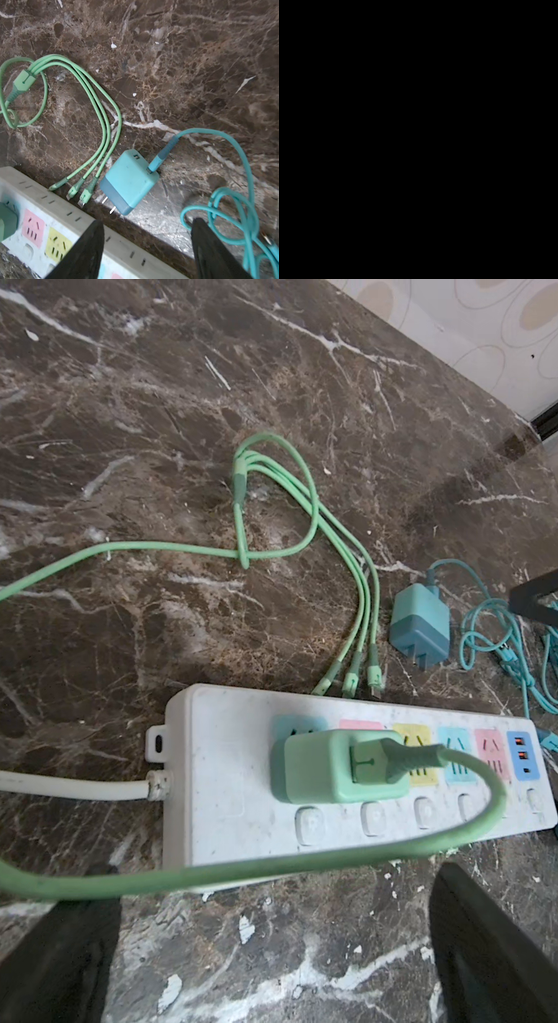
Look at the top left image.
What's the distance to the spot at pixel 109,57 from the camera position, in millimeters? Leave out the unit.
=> 176
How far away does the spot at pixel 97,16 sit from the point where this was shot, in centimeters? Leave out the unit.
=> 18.0
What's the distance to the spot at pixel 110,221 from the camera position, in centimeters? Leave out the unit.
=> 18.7
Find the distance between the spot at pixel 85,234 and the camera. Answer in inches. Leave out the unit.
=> 3.2
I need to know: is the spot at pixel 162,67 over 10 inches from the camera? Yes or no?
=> No.
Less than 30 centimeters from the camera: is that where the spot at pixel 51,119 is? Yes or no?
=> Yes.
